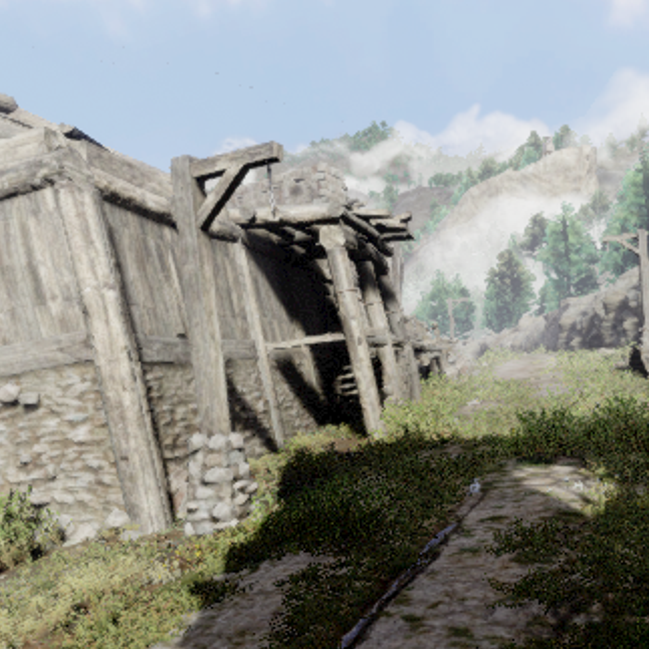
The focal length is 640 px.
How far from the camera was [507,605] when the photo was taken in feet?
14.1

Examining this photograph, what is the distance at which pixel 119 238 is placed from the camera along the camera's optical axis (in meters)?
10.5

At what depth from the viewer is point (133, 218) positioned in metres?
11.0

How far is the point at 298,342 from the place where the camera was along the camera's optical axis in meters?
14.0

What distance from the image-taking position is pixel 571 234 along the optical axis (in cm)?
6263

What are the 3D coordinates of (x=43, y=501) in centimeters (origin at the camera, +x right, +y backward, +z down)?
(-387, -920, 252)

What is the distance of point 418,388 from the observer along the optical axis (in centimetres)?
1758

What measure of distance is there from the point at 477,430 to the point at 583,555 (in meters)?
6.68

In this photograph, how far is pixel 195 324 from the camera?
28.5 feet

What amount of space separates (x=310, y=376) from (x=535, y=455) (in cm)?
786

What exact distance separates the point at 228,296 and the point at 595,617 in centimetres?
1042

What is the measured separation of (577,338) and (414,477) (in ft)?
116

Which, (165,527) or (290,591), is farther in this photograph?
(165,527)

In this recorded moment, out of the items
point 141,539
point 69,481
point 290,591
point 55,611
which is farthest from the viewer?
point 69,481

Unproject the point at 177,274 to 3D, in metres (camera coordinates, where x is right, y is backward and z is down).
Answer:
(-2.41, -11.64, -0.75)

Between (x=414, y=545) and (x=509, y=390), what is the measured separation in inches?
413

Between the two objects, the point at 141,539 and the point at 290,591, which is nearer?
the point at 290,591

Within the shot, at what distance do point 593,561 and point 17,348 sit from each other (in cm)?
817

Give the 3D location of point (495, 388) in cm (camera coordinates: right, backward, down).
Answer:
(454, -1647, 173)

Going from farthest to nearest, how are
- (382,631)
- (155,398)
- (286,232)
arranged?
(286,232)
(155,398)
(382,631)

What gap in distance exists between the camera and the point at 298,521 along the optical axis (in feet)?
22.6

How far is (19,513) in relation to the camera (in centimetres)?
884

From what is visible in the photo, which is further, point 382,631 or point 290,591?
point 290,591
